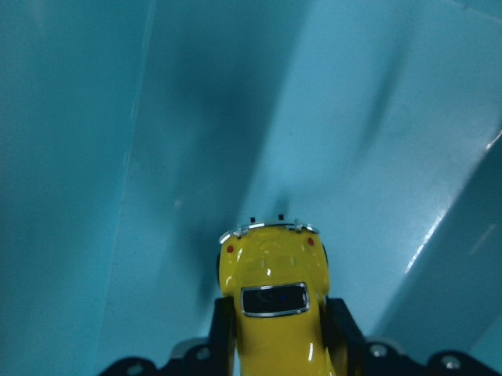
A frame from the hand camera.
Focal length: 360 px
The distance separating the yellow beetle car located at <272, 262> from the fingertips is 38mm.
